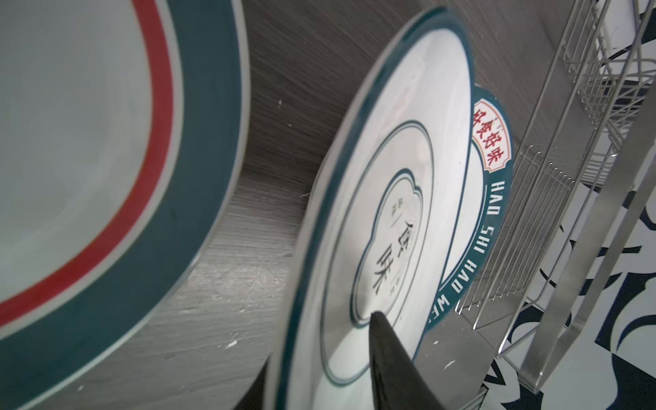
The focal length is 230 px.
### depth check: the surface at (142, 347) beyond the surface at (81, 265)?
Yes

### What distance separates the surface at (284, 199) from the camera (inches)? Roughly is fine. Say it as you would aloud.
Six inches

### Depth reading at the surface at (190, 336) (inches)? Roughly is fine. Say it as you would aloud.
Six inches

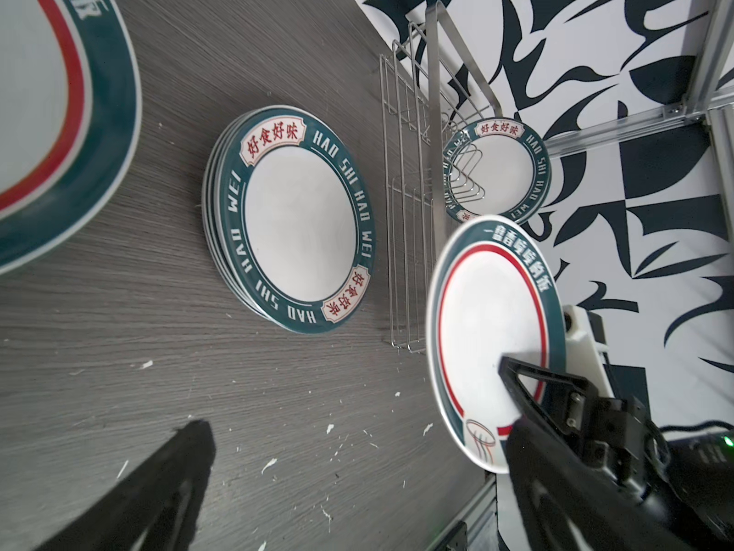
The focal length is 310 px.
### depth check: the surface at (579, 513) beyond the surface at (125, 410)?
No

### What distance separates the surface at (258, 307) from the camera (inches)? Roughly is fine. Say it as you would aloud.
Nine inches

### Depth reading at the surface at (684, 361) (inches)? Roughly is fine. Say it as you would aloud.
Twenty-three inches

